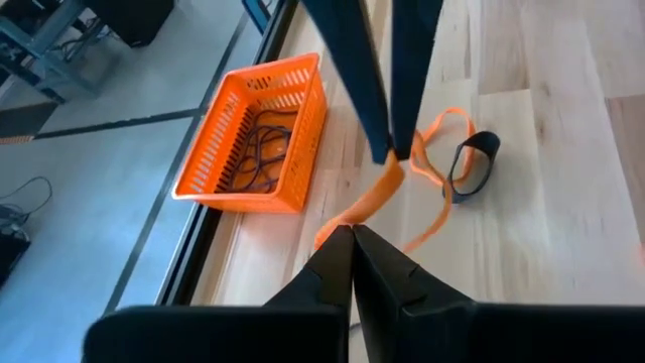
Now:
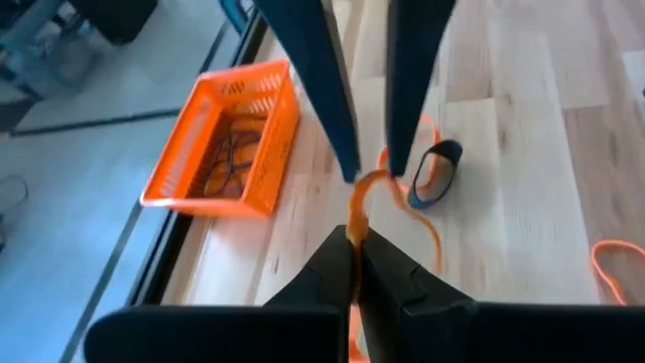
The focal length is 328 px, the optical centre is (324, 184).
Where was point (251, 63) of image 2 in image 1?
[276, 58]
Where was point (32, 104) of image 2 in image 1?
[55, 107]
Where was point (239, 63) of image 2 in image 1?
[264, 58]
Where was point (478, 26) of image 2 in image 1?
[510, 17]
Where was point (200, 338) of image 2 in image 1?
on the gripper
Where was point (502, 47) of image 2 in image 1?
[537, 37]
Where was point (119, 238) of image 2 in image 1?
[138, 236]
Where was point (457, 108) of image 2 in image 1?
[490, 100]
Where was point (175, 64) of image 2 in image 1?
[191, 65]
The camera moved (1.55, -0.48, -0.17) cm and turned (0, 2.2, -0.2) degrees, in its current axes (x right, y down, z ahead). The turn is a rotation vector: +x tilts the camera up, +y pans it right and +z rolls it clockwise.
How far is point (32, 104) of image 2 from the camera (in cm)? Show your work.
In image 1: (55, 107)
Lens distortion: small
With the camera's turn undone = (55, 107) rotated by (0, -2.2, 0.2) degrees = (34, 103)
Shift in x = 34 − 32 = 2 px, too small to triangulate
Depth by eye ≈ 303.0 cm
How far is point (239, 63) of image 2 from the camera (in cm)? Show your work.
In image 1: (264, 58)
Lens distortion: small
With the camera's turn undone = (264, 58) rotated by (0, -2.2, 0.2) degrees = (251, 57)
Shift in x = 251 − 239 = 12 px
Pixels from centre = 251 − 324 = -73 px
Depth = (focal length × move right − pixels from centre × move ahead) / shift = (328 × 1.55 − (-73) × (-0.17)) / 12 = (508.4 − 12.41) / 12 = 495.99 / 12 = 41.3 cm
